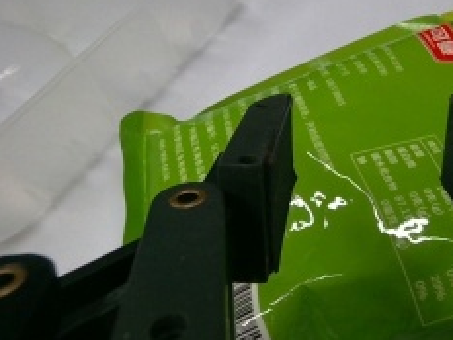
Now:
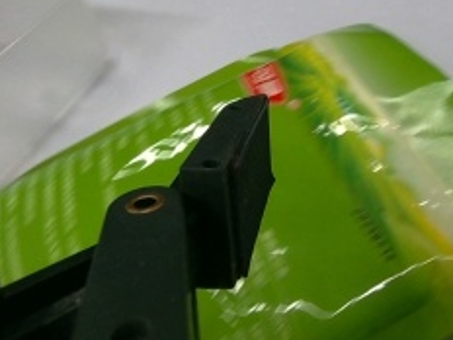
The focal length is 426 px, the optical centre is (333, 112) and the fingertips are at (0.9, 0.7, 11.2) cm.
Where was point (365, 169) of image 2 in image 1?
out of view
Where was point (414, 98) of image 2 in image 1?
out of view
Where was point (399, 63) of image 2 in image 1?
out of view
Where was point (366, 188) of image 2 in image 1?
out of view
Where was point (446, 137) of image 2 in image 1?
out of view
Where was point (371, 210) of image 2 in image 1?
out of view
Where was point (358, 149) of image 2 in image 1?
out of view
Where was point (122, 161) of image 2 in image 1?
[316, 101]
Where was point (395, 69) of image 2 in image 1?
out of view
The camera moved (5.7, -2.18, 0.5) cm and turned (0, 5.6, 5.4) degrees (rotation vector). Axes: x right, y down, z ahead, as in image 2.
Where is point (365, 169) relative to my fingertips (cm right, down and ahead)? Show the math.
In image 1: out of view, so can't triangulate
Depth by eye ≈ 16.1 cm
Right of the camera = (x − centre x) × depth / focal length = (365 − 333) × 16.1 / 426 = 1.2 cm
Down from the camera = (y − centre y) × depth / focal length = (169 − 112) × 16.1 / 426 = 2.2 cm
From the fingertips = (right, down, depth) − fingertips = (1.2, 2.2, 16.1) − (0.9, 0.7, 11.2) = (0.3, 1.5, 4.9) cm
Is that point where the fingertips would close? no
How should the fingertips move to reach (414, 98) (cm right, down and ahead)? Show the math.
In image 1: out of view, so can't triangulate
Depth by eye ≈ 18.4 cm
Right of the camera = (x − centre x) × depth / focal length = (414 − 333) × 18.4 / 426 = 3.5 cm
Down from the camera = (y − centre y) × depth / focal length = (98 − 112) × 18.4 / 426 = -0.6 cm
From the fingertips = (right, down, depth) − fingertips = (3.5, -0.6, 18.4) − (0.9, 0.7, 11.2) = (2.6, -1.3, 7.2) cm
Is that point where the fingertips would close? no
